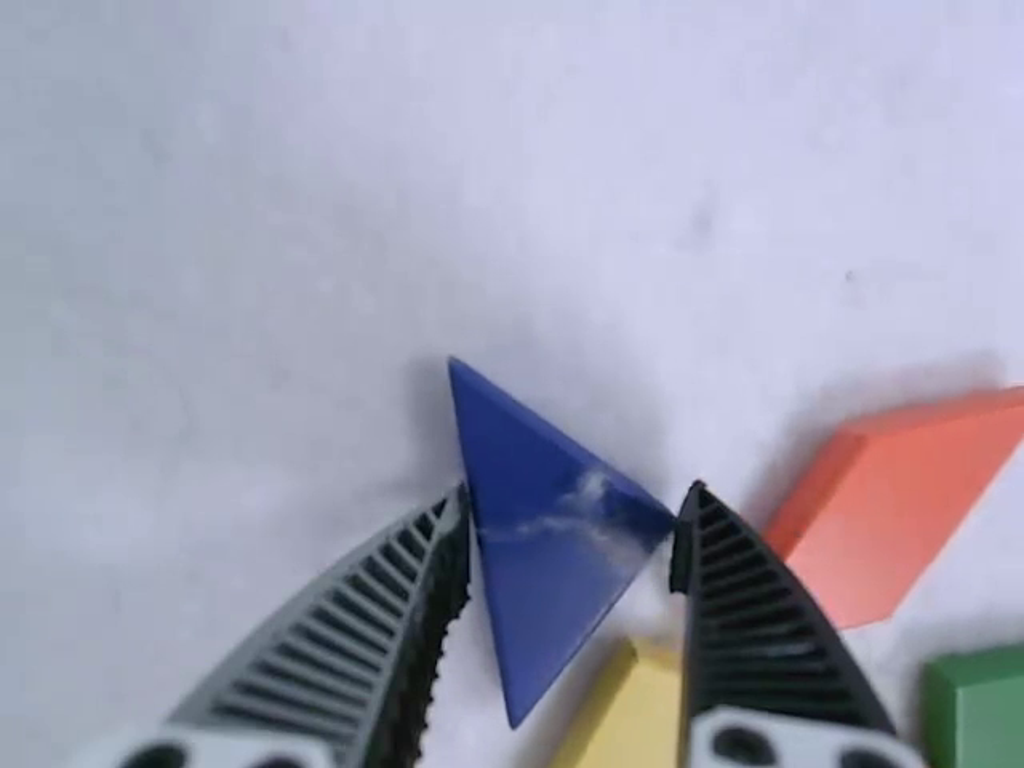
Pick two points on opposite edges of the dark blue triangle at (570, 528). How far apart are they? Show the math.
Real size ~ 3.1 cm
Opposite edges: (479, 544), (668, 512)
Apparent size = sqrt((668 - 479)**2 + (544 - 512)**2) = 192 px
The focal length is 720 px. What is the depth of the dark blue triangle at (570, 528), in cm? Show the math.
Depth = focal length * real size / apparent size = 720 * 3.1 / 192 = 11.6 cm
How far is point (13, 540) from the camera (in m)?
0.124
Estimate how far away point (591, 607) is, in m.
0.121
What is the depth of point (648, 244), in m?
0.121
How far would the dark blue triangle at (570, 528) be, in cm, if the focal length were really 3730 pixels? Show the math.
Depth = focal length * real size / apparent size = 3730 * 3.1 / 192 = 60.2 cm
